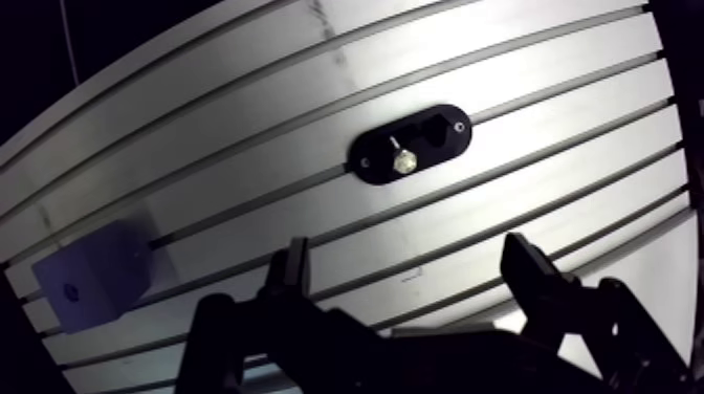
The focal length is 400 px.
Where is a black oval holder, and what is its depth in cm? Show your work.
Position in the image: (372, 166)
Edge pixels: (346, 168), (472, 121)
Apparent size = sqrt((472 - 346)^2 + (168 - 121)^2) = 134 px
Physical size ≈ 11.0 cm
Distance = focal length * physical size / apparent size = 400 * 11.0 / 134 = 32.8 cm
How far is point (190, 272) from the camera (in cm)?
35.8
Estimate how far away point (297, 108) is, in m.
0.32
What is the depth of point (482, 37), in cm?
30.3
